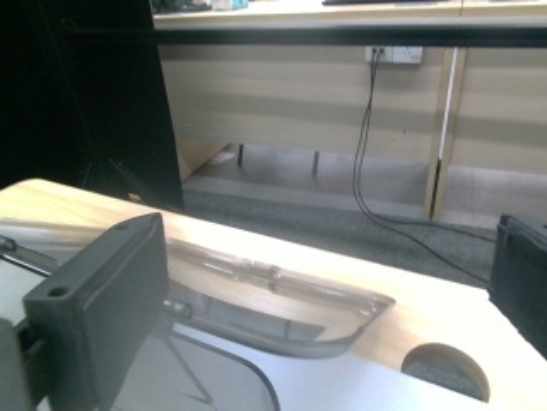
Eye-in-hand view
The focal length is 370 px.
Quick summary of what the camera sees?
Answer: Two dark gripper fingers are over a light wood-look table with a clear, shiny object on it, and cables hang from a wall outlet in the background.
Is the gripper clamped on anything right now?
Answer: No, its fingers are wide apart
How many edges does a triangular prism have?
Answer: Nine edges
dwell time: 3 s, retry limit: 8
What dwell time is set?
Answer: The dwell time is set to 3 s.
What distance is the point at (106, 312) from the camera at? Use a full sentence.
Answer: The point at (106, 312) sits 0.07 m from the camera.
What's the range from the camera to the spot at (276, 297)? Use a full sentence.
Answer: The distance between the lens and the spot at (276, 297) is 0.29 m.
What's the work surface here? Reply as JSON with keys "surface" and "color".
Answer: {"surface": "wood-look tabletop", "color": "light tan"}
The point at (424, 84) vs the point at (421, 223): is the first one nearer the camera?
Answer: Yes
